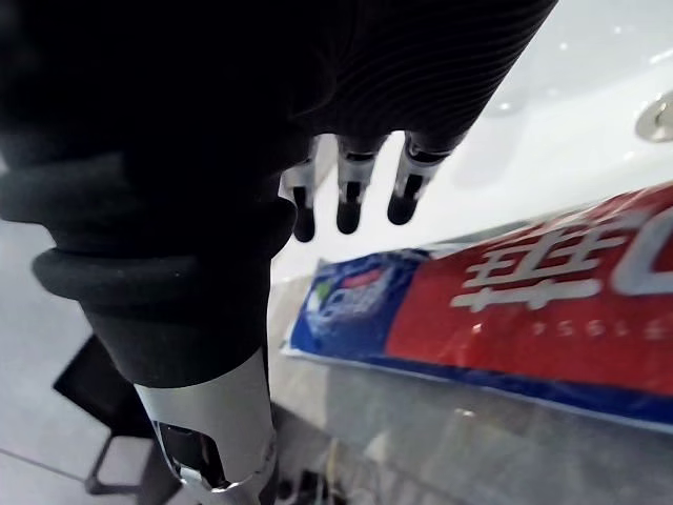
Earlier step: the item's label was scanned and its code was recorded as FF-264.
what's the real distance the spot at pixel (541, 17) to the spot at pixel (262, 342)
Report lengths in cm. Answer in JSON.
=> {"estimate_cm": 8.7}
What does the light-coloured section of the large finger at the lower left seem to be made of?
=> It seems to be made of silver-coloured metal.
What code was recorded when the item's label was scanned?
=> The recorded code was FF-264.
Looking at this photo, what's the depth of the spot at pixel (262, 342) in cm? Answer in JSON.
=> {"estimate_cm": 7.1}
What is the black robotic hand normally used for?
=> Grasping and handling objects
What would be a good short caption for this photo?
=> Robot hand above a red and blue package
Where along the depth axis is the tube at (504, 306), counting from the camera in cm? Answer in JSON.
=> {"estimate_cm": 8.4}
